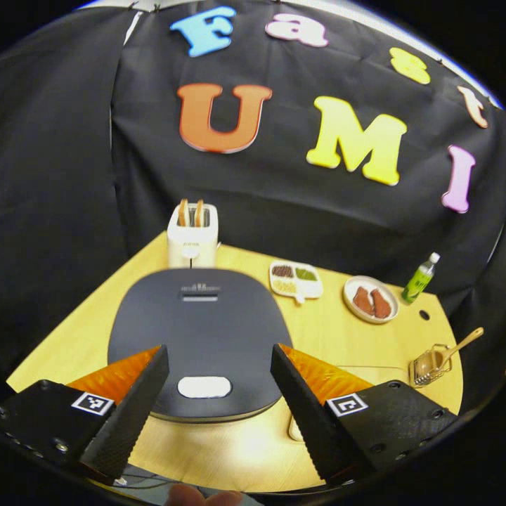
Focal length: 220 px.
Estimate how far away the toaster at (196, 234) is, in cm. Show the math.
True span ≈ 11.4 cm
Opposite edges: (167, 234), (218, 234)
Span in pixels = 218 - 167 = 51 px
Distance from the camera = focal length * true span / span in pixels = 220 * 11.4 / 51 = 49.2 cm
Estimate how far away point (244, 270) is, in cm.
62.7
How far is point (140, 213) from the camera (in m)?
0.809
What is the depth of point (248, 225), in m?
0.755
